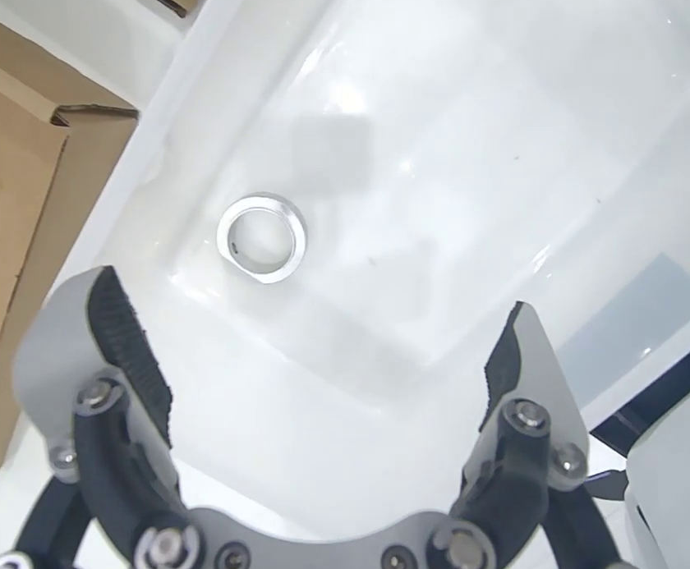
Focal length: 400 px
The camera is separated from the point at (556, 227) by 8.9 inches.
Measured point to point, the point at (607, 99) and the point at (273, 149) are 6.8 inches apart.
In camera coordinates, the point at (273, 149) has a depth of 8.2 inches.
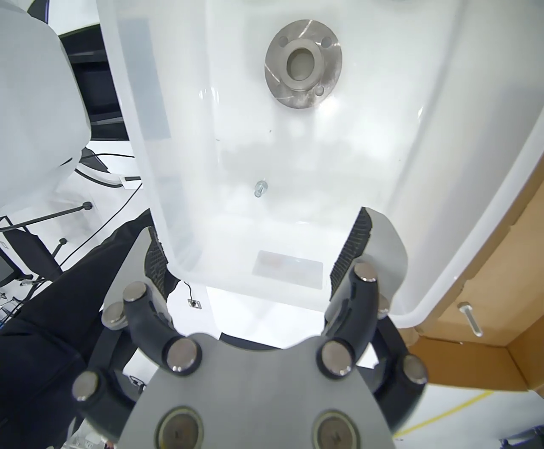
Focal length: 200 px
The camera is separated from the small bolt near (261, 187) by 8.5 inches.
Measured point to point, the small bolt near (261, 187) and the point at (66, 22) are 30.7 inches apart.
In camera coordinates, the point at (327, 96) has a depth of 6.3 inches.
